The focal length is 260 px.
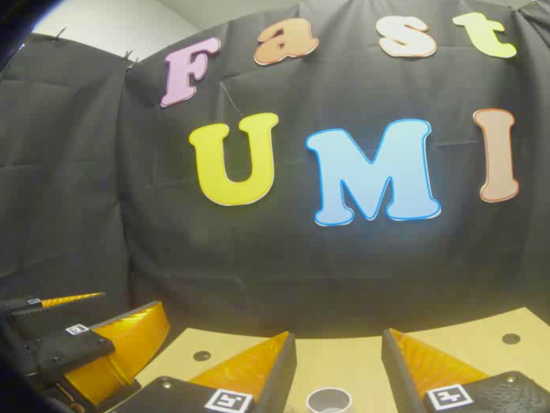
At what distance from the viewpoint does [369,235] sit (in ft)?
2.352

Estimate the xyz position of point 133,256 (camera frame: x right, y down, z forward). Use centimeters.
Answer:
(-63.6, 23.1, 98.2)

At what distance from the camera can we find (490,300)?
1.941ft

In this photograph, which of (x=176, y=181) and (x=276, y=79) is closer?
(x=276, y=79)

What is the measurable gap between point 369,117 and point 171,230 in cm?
80.9

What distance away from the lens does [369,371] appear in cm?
48.2

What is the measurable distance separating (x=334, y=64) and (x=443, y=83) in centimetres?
36.8

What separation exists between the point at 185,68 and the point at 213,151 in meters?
0.458

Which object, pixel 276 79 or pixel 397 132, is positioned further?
pixel 276 79

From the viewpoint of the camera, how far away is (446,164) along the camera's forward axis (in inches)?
24.56

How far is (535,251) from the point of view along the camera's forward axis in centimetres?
52.2

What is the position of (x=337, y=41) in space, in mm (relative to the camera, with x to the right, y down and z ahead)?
(171, -650, 698)

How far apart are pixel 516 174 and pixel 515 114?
0.823 ft

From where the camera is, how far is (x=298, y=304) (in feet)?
2.645

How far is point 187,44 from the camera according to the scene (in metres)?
0.856

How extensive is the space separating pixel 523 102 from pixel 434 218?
619 mm

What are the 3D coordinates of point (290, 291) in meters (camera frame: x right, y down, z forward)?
(0.042, 0.320, 0.810)

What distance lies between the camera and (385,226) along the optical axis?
698 millimetres

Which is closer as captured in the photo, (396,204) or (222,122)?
(396,204)

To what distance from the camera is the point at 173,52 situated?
873 mm

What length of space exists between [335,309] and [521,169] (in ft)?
2.741
